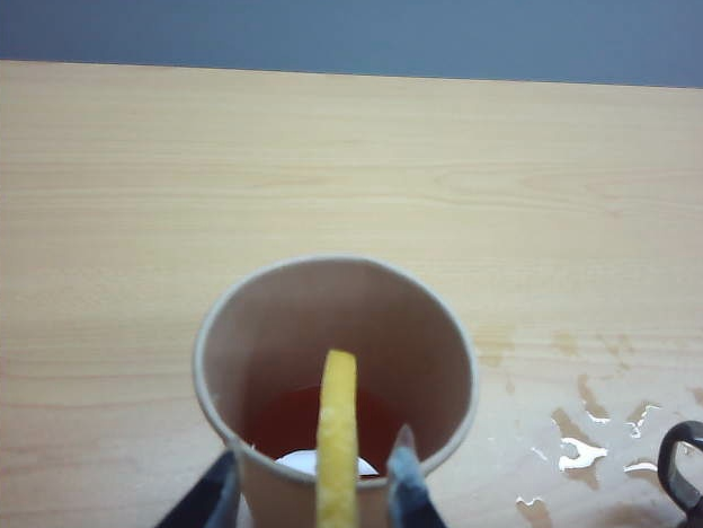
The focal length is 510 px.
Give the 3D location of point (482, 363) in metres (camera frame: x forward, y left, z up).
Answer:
(0.253, -0.065, -0.050)

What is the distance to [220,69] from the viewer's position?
1.609ft

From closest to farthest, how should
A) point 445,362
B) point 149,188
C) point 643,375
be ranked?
point 445,362
point 643,375
point 149,188

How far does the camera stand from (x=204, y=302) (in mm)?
269

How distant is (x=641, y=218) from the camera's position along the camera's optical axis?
1.183 ft

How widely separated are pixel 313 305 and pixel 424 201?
0.671ft

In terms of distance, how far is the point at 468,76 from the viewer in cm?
52.5

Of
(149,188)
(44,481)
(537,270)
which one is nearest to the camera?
(44,481)

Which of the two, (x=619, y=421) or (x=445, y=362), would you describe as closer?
(x=445, y=362)

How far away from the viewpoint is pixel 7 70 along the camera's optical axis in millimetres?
451

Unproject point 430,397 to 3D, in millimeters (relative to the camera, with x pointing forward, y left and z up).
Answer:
(158, -25, -41)

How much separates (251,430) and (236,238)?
155 millimetres

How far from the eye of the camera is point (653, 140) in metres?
0.46

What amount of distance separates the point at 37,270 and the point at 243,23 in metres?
0.30

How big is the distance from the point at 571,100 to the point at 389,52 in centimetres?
18.7

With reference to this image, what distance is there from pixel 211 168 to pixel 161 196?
0.04m

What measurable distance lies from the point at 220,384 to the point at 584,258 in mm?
258

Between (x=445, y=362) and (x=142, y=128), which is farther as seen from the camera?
(x=142, y=128)

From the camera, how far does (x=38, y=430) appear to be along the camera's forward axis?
211 millimetres

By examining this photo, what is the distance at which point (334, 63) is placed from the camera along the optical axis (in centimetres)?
50.1

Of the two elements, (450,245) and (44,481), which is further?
(450,245)

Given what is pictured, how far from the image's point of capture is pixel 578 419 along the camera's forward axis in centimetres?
23.3

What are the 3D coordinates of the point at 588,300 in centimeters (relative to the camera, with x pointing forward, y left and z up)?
(29.3, -13.7, -2.1)
